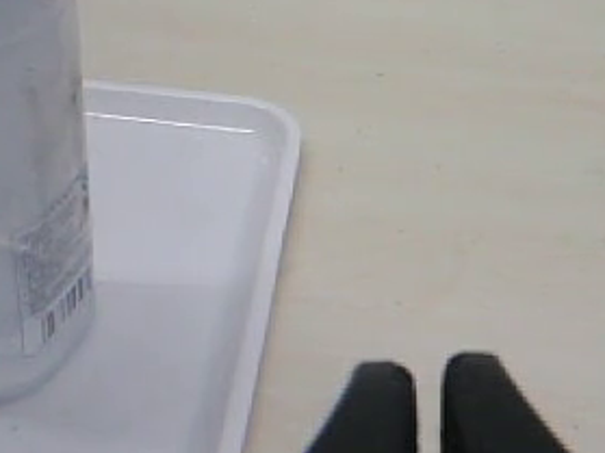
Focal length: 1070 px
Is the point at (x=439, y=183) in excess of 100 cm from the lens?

No.

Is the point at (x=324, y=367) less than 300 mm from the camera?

No.

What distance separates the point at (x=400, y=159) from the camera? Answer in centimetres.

48.4

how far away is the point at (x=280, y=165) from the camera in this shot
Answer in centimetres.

46.4

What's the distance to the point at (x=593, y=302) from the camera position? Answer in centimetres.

41.5

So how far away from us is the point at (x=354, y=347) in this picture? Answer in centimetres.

38.7

